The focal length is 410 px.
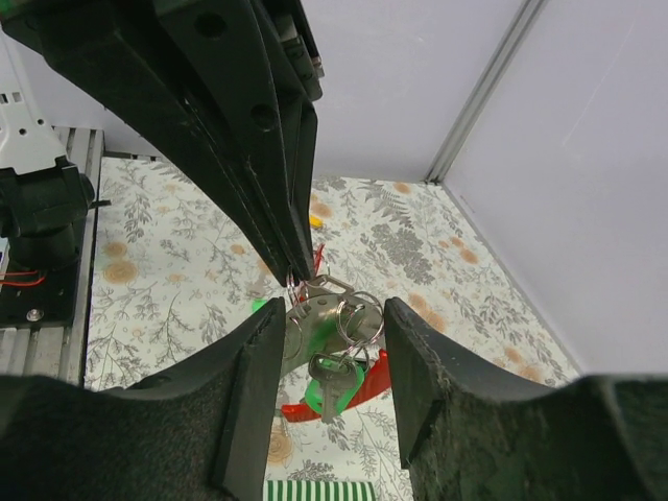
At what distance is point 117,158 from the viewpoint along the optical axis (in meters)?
0.70

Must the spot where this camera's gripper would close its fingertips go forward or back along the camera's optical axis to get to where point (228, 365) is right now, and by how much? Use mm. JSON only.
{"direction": "back", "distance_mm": 65}

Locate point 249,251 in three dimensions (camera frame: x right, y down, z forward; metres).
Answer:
(-0.133, -0.006, 0.619)

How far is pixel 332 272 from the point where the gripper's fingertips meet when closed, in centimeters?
49.5

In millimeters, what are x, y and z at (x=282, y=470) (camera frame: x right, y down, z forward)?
(-57, 221, 417)

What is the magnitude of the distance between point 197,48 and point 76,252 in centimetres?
49.0

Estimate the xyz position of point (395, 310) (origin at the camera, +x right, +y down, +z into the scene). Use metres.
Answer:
(0.018, 0.017, 0.129)

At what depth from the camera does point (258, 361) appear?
96 mm

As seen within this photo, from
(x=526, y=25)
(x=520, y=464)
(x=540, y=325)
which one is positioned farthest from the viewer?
(x=526, y=25)

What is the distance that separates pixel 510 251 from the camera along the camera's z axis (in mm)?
834

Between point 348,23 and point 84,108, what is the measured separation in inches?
18.36

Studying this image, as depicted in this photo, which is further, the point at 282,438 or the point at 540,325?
the point at 540,325

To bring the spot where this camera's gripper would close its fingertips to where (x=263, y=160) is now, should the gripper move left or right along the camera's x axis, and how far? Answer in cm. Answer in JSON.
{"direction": "left", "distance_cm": 2.5}

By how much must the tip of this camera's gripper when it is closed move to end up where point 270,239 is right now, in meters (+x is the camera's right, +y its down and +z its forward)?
(-0.026, -0.025, 0.014)

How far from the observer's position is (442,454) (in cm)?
6.9

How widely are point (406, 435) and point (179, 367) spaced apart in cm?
5.7

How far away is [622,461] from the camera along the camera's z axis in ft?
0.10

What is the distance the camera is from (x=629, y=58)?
2.043ft

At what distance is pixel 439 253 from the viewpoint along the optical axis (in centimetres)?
77.5

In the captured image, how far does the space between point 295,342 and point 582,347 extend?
2.286 feet

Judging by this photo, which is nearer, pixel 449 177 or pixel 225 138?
pixel 225 138

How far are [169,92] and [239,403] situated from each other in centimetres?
8.7

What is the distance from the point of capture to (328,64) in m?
0.74

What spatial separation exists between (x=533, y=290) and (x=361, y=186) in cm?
39.7

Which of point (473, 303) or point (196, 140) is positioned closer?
point (196, 140)

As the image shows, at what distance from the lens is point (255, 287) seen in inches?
22.57

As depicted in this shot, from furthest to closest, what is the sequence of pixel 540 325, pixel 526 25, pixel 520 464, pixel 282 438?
pixel 526 25 > pixel 540 325 > pixel 282 438 > pixel 520 464
